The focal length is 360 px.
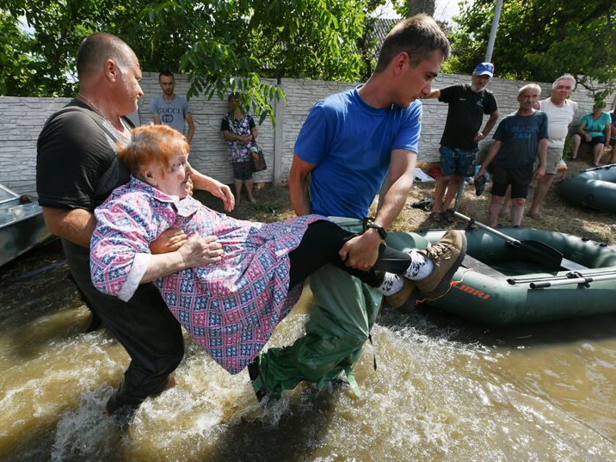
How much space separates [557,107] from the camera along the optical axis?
5.69 meters

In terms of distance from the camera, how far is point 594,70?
8.40 metres

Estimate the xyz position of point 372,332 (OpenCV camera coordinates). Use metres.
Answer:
(0.63, 1.00, 3.54)

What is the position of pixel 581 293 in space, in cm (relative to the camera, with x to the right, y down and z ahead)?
(282, 65, 374)

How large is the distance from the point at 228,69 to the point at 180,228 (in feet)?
12.6

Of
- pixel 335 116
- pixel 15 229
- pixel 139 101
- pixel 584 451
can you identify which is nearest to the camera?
pixel 335 116

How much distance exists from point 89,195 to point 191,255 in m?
0.52

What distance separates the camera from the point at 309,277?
2.17 m

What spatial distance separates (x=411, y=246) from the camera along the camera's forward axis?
4070 mm

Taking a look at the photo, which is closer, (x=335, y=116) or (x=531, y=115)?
(x=335, y=116)

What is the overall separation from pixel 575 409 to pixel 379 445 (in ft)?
5.38

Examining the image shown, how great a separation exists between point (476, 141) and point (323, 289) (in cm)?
436

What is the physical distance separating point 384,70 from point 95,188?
161 cm

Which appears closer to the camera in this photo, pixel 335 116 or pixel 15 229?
pixel 335 116

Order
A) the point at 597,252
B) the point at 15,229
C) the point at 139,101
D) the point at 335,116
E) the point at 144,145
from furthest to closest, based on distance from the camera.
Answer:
1. the point at 139,101
2. the point at 597,252
3. the point at 15,229
4. the point at 335,116
5. the point at 144,145

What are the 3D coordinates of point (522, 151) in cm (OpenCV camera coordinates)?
(310, -114, 522)

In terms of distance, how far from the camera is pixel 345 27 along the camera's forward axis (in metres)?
6.13

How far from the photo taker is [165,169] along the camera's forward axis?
1739mm

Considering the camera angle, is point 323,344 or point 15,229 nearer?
point 323,344

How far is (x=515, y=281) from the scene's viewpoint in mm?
3689

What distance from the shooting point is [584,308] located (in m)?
3.77

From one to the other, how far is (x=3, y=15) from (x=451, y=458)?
7.74 m

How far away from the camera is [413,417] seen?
8.40ft
